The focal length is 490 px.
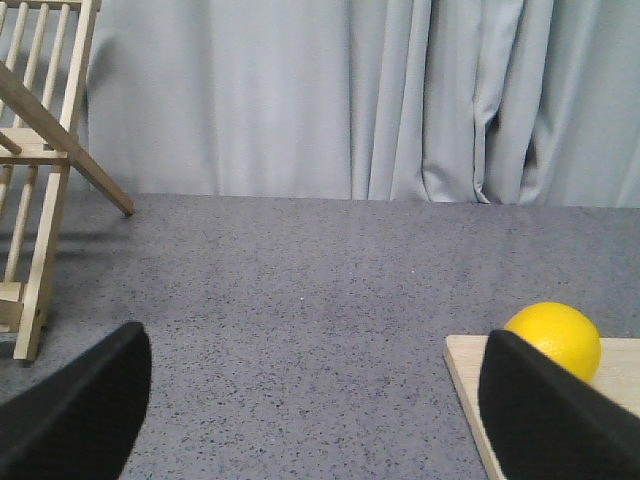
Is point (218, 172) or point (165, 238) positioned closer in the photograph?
point (165, 238)

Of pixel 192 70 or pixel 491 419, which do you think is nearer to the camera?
pixel 491 419

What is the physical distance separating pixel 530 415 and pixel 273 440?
29.8cm

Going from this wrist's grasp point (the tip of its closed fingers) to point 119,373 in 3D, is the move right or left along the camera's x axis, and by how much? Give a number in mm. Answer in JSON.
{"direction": "left", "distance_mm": 38}

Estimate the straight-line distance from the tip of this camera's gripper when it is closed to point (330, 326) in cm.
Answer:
36.1

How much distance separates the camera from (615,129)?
2.359 feet

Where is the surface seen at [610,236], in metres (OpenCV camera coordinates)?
(0.389, 0.022, 0.668)

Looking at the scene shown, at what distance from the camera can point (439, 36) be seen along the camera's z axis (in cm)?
63.6

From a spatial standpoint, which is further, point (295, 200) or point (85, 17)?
point (295, 200)

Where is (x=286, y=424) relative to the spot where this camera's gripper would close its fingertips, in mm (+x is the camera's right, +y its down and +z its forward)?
(-25, 119, 253)

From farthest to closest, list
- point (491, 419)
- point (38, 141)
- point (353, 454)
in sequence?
point (38, 141) > point (353, 454) > point (491, 419)

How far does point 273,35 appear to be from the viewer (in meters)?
0.630

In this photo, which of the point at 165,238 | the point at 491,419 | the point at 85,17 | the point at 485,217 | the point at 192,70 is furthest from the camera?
the point at 485,217

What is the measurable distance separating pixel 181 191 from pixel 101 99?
0.160 metres

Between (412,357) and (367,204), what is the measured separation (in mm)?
318

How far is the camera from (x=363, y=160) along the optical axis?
0.721 metres

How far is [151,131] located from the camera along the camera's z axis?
0.676 m

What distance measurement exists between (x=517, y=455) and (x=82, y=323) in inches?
17.64

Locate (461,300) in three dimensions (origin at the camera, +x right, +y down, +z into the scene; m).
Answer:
(0.148, 0.085, 0.521)

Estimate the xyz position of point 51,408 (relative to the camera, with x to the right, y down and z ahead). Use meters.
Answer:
(-0.041, 0.029, 0.077)

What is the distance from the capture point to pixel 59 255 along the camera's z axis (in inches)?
22.11

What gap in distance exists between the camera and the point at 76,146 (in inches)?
18.48

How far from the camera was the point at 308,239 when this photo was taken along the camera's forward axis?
2.036ft

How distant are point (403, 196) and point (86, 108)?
17.82 inches

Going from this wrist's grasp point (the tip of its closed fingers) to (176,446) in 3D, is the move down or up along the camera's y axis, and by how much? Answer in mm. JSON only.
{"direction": "down", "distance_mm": 126}

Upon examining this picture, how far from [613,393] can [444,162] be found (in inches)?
15.56

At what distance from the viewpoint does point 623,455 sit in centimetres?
6.9
